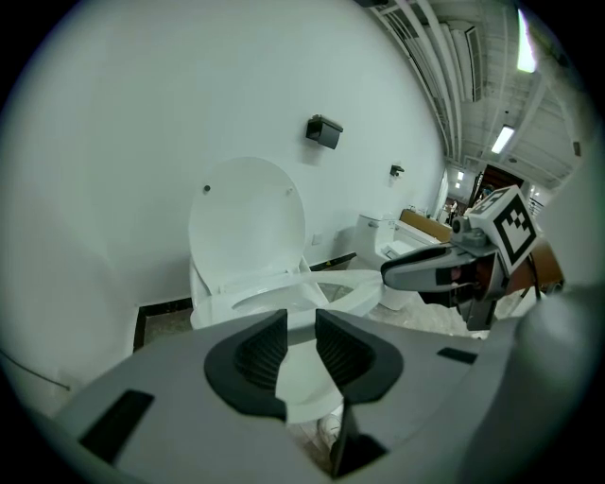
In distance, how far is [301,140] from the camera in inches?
26.47

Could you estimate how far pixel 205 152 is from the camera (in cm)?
46.8

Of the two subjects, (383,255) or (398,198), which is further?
(398,198)

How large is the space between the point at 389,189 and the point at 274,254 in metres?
1.609

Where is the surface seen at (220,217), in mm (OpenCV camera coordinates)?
(-226, -64, 364)

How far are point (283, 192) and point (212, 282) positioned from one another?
35.9 centimetres

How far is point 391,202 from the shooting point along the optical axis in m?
1.626

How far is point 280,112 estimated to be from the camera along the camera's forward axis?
1.793ft

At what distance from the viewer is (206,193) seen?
1.059 ft

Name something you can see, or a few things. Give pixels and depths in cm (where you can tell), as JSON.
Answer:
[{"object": "toilet seat", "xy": [354, 283]}, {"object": "lid", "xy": [248, 216], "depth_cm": 41.1}]

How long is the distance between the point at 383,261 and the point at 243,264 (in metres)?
0.910

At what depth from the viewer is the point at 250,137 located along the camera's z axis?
0.538 m

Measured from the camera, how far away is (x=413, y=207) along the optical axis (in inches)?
78.81

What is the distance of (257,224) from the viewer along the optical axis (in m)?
0.434

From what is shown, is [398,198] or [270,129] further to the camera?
[398,198]

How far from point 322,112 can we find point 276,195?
65.8 centimetres

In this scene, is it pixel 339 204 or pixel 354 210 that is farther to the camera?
pixel 354 210

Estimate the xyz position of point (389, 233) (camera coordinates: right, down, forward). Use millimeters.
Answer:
(746, -58, 1096)
